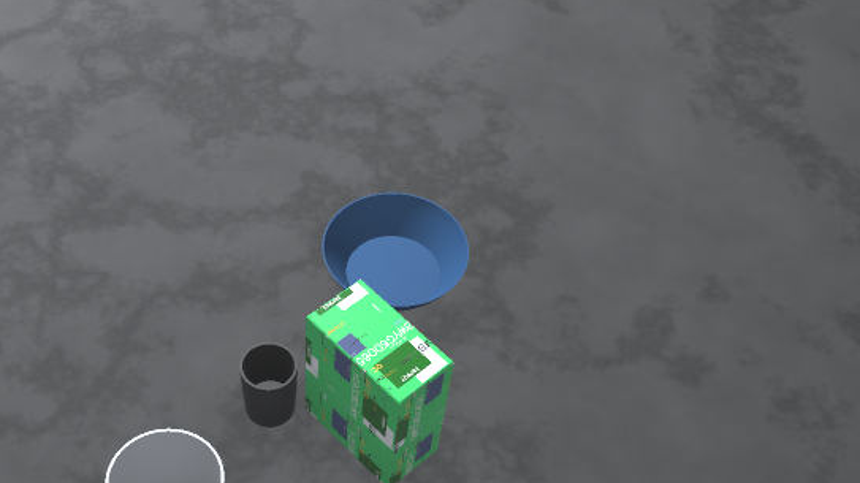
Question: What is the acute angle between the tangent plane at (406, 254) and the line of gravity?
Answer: 90 deg

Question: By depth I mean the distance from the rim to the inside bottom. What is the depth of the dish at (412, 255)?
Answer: 26 mm

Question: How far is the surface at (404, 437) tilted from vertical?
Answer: 0 deg

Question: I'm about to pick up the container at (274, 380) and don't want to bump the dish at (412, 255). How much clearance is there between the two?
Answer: 66 mm

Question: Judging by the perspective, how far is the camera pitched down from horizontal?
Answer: 50 deg

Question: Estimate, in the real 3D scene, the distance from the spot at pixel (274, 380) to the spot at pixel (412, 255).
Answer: 138 mm

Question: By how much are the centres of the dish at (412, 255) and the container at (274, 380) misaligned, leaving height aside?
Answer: 131 mm

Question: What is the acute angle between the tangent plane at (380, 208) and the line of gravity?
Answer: 30 deg

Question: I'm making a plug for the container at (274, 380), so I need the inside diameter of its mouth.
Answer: 31 mm

